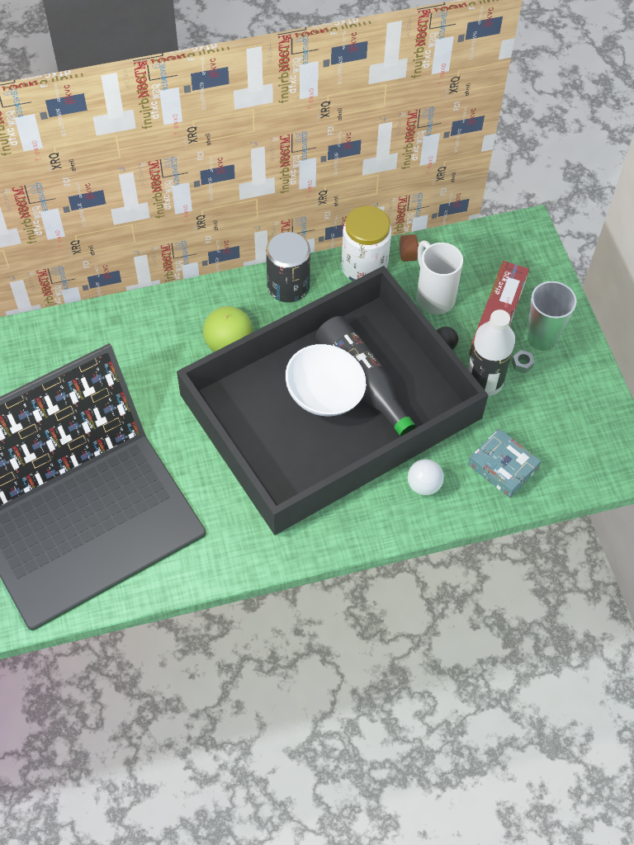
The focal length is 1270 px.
viewer distance to the bottle seen at 372,370 = 7ft.
viewer distance to the laptop seen at 81,490 = 7ft.
viewer distance to the ball seen at 425,477 = 6ft.
viewer distance to the nut seen at 522,366 = 7ft.
viewer distance to the surface at 487,315 = 7ft.
viewer distance to the surface at 281,488 = 7ft.
